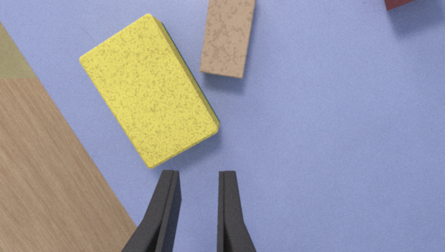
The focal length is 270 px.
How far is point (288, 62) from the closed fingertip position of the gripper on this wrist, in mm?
141

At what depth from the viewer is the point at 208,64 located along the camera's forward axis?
20.2 cm

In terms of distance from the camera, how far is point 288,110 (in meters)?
0.23

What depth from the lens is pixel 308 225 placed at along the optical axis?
24.7 centimetres

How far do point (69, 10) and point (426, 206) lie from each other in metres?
0.35

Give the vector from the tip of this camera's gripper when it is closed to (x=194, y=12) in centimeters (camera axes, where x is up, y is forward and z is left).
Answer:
(11.9, 9.2, 1.2)

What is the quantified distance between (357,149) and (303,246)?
0.10 metres

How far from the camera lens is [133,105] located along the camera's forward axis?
200mm

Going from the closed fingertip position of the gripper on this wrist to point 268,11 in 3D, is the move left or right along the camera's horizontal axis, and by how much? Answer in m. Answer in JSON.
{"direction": "right", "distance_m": 0.047}

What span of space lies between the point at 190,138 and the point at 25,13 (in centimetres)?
17.4

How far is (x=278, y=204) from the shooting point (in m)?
0.24

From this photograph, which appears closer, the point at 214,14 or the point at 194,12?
the point at 214,14

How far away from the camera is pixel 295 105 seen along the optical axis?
227mm

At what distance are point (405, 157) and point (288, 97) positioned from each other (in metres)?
0.11

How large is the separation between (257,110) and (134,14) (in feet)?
0.42

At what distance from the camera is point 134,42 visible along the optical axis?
0.626ft

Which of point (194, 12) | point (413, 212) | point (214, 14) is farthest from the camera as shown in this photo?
point (413, 212)

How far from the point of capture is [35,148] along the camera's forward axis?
0.64m

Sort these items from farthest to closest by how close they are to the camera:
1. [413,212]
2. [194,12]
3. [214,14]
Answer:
[413,212] → [194,12] → [214,14]

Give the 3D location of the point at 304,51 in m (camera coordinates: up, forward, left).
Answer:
(0.061, 0.218, -0.067)

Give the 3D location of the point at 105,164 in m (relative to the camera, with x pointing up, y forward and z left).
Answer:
(-0.035, 0.245, 0.106)

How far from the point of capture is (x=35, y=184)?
0.59 metres

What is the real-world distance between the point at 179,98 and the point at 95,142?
100 millimetres

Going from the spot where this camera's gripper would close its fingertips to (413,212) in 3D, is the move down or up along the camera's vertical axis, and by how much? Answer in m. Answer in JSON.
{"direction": "down", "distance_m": 0.050}

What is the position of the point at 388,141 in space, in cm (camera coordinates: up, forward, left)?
(-1.3, 22.9, -14.2)

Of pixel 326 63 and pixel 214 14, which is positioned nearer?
pixel 214 14
